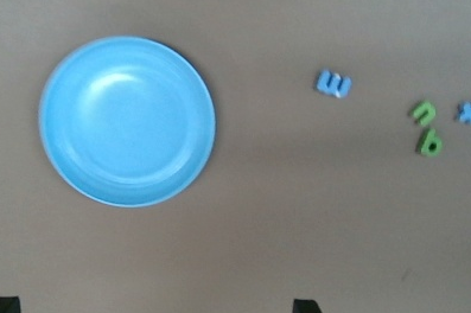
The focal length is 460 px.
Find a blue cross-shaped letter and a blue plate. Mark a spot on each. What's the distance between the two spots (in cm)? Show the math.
Blue cross-shaped letter: pixel (470, 112), depth ≈ 55.7 cm
Blue plate: pixel (127, 116), depth ≈ 54.8 cm
Gap in the image plane ≈ 41.6 cm
Depth gap = 55.7 - 54.8 = 0.9 cm
Total distance = sqrt(gap in the image plane^2 + depth gap^2) = sqrt(41.6^2 + 0.9^2) = 41.6 cm
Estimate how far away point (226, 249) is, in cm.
59.9
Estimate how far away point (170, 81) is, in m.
0.54
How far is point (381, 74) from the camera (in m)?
0.55
